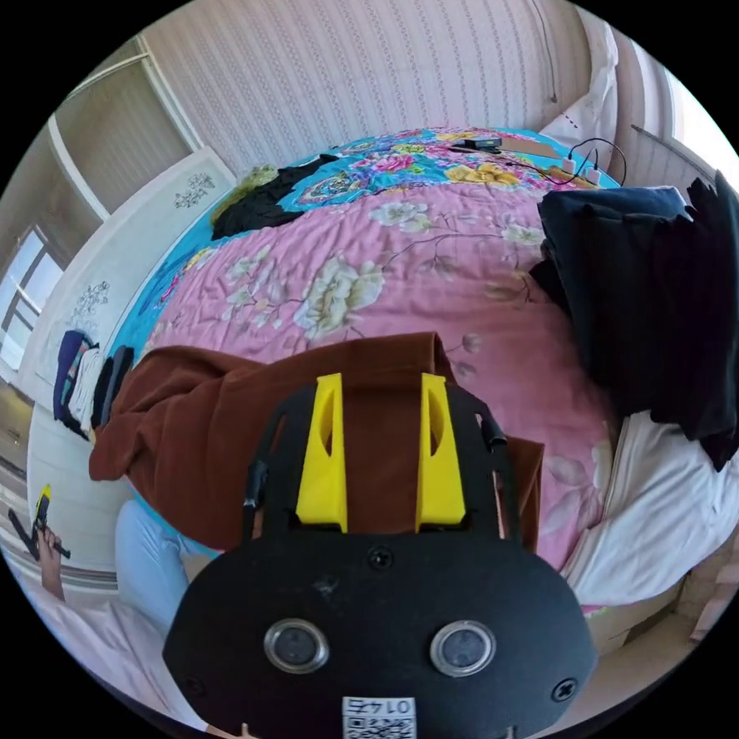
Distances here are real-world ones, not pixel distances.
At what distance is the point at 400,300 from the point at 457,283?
9.4 cm

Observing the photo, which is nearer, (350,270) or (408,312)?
(408,312)

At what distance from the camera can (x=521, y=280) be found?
0.981 ft

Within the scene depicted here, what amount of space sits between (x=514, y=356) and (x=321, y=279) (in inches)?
14.07

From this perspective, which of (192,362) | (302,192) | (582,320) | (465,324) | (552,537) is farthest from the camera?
(302,192)

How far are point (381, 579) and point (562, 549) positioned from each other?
25.8 centimetres

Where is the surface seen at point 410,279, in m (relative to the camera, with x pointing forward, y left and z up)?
(0.359, -0.064, 0.146)

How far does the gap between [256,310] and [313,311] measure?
15.0 cm

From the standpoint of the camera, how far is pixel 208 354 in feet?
1.226

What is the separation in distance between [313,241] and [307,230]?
7.5 centimetres

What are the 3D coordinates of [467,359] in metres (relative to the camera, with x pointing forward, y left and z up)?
(0.268, -0.119, 0.013)

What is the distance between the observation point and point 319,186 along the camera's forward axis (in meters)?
0.737

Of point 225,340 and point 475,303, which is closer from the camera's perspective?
point 475,303

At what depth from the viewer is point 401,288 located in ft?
1.164

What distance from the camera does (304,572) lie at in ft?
0.131

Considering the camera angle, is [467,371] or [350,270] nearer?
[467,371]

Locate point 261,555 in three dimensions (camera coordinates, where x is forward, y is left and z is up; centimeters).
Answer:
(4.3, 2.7, -4.5)

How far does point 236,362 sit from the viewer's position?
0.354 m

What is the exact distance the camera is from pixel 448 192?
0.475 m

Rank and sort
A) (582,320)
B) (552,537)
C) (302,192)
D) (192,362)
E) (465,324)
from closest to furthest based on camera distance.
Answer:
(552,537)
(582,320)
(465,324)
(192,362)
(302,192)

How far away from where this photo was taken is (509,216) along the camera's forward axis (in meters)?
0.376

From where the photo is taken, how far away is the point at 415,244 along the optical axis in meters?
0.390

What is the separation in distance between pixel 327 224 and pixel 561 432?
62.3cm
